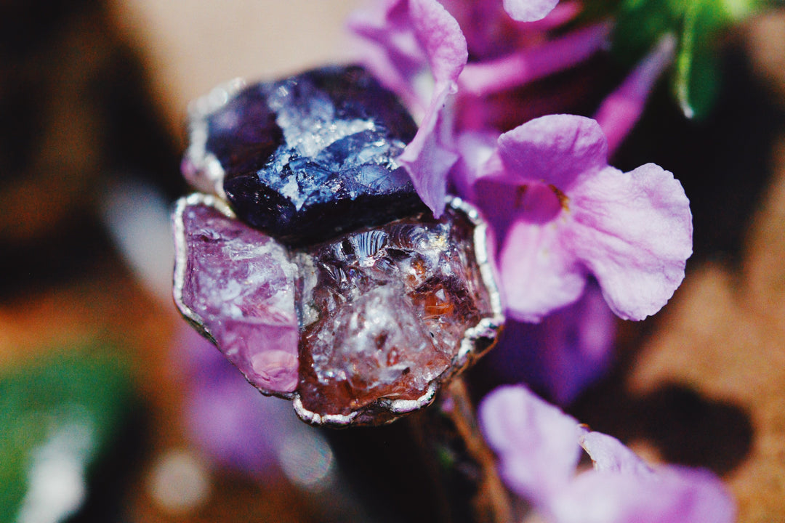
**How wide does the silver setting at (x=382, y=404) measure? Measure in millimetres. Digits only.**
18

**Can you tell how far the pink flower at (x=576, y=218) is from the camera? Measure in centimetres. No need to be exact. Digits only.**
5

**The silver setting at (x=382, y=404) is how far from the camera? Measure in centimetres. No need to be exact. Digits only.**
4

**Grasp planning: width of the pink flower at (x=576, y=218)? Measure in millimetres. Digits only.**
11

